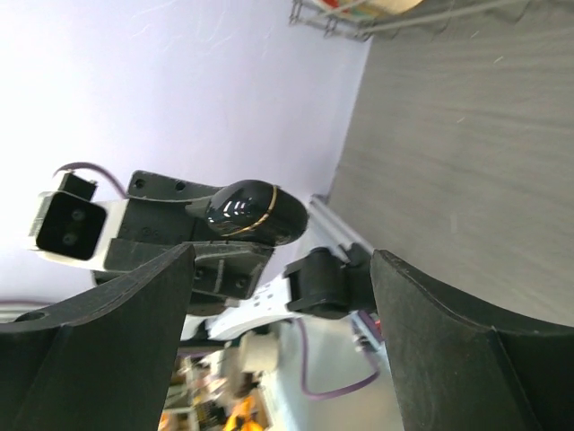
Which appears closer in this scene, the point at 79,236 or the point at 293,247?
the point at 79,236

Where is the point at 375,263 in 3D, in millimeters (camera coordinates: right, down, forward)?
(36, 20, 146)

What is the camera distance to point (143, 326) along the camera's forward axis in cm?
9.9

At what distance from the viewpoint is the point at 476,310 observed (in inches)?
3.17

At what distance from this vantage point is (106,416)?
81 mm

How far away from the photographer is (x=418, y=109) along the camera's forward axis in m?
0.493

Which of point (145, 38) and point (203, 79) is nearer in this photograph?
point (145, 38)

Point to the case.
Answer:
[255,212]

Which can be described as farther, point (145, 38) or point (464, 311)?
point (145, 38)

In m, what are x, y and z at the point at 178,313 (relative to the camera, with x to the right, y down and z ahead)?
(-0.041, 0.036, 0.129)

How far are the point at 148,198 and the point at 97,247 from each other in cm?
5.3

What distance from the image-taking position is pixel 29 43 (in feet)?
1.728

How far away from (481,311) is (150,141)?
2.139 feet

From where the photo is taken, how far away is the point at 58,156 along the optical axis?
1.970ft

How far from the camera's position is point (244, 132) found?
684 mm

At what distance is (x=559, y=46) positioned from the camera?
12.70 inches

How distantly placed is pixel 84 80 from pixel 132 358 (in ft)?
2.020

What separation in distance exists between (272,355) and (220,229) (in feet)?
2.444
